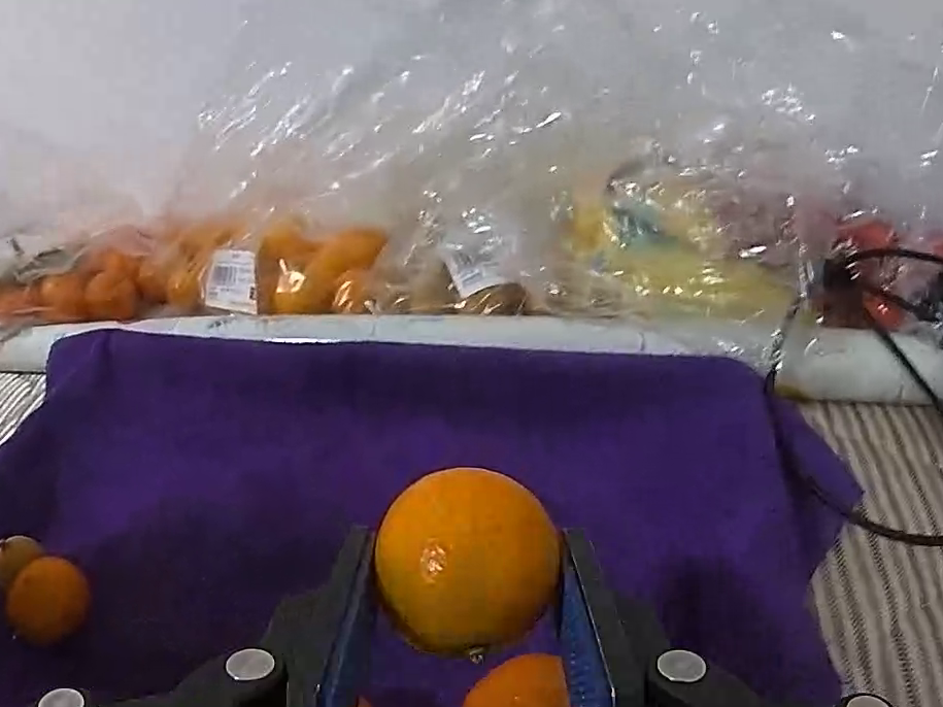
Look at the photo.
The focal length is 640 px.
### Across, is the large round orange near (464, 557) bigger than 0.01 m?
Yes.

